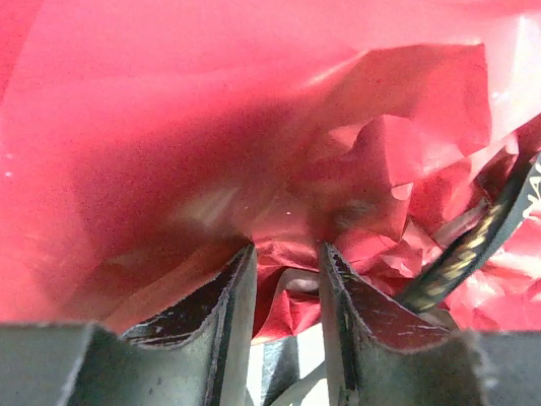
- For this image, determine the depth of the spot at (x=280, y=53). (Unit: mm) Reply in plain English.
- The range from the camera to the spot at (x=280, y=53) is 104 mm.
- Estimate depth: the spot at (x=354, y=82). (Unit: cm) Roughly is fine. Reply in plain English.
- In camera coordinates, the spot at (x=354, y=82) has a depth of 11 cm.
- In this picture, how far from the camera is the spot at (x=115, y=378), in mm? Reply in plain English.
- The spot at (x=115, y=378) appears at a camera distance of 40 mm.
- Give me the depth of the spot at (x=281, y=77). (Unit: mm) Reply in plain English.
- The camera is separated from the spot at (x=281, y=77) by 107 mm.
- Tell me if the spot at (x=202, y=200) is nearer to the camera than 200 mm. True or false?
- true
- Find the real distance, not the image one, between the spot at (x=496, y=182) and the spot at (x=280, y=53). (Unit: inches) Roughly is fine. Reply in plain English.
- Measured in 3D, the distance from the spot at (x=496, y=182) to the spot at (x=280, y=53) is 4 in.
